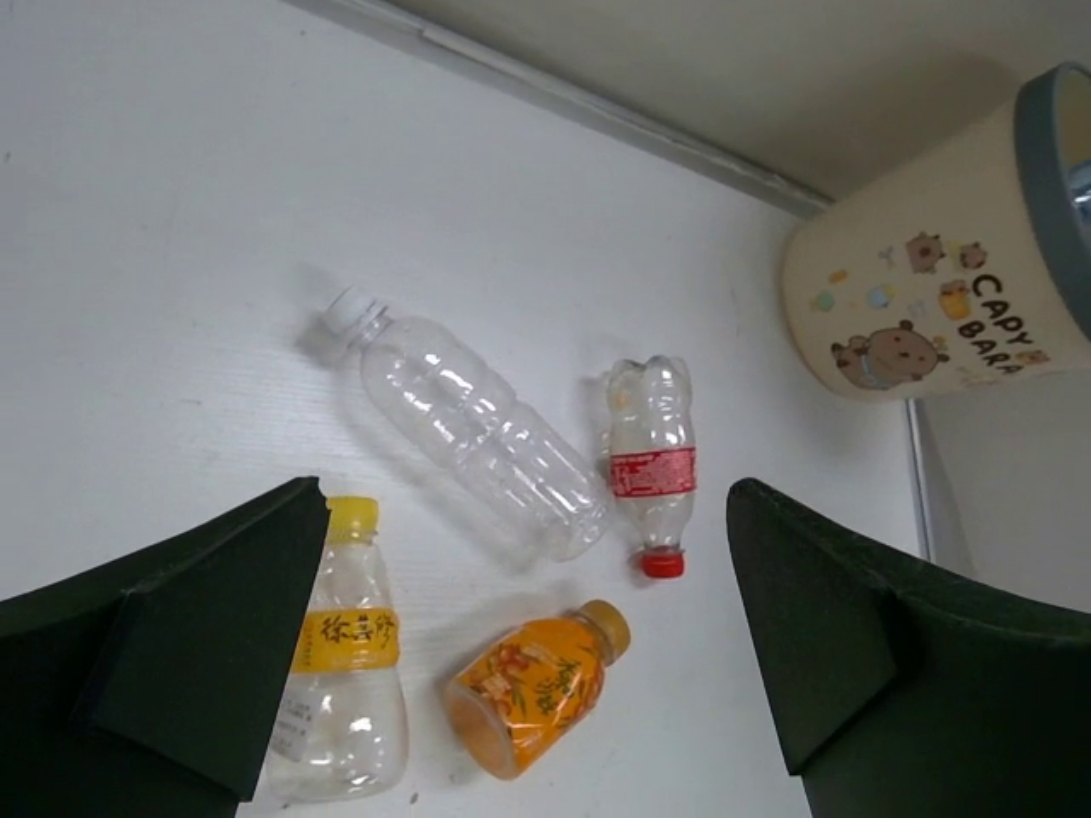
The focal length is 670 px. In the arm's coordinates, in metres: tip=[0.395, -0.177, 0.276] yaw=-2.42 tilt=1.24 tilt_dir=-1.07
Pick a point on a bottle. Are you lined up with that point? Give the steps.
Bottle: pixel (532, 685)
Going straight down, the gripper lands at: (278, 564)
Offset right in the picture ≈ 0.133 m
Offset up in the picture ≈ -0.065 m
Picture right, in the arm's axes = (cos(yaw), sin(yaw)) = (cos(-2.42), sin(-2.42)) = (-0.751, -0.661)
Picture up, in the arm's axes = (-sin(yaw), cos(yaw)) = (0.661, -0.751)
Move = offset right * picture right + offset up * picture up = 0.133 * (-0.751, -0.661) + (-0.065) * (0.661, -0.751) = (-0.143, -0.039) m
New position = tip + move = (0.395, -0.177) + (-0.143, -0.039) = (0.252, -0.216) m
Length of the move = sqrt((-0.143)^2 + (-0.039)^2) = 0.148 m
Lined up (within 0.02 m)? 0.148 >= 0.02, so no
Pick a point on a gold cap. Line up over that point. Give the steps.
Gold cap: pixel (600, 612)
Going straight down, the gripper lands at: (278, 564)
Offset right in the picture ≈ 0.193 m
Offset up in the picture ≈ -0.026 m
Picture right, in the arm's axes = (cos(yaw), sin(yaw)) = (cos(-2.42), sin(-2.42)) = (-0.751, -0.661)
Picture up, in the arm's axes = (-sin(yaw), cos(yaw)) = (0.661, -0.751)
Move = offset right * picture right + offset up * picture up = 0.193 * (-0.751, -0.661) + (-0.026) * (0.661, -0.751) = (-0.162, -0.108) m
New position = tip + move = (0.395, -0.177) + (-0.162, -0.108) = (0.233, -0.285) m
Length of the move = sqrt((-0.162)^2 + (-0.108)^2) = 0.195 m
Lined up already (within 0.02 m)? 0.195 >= 0.02, so no
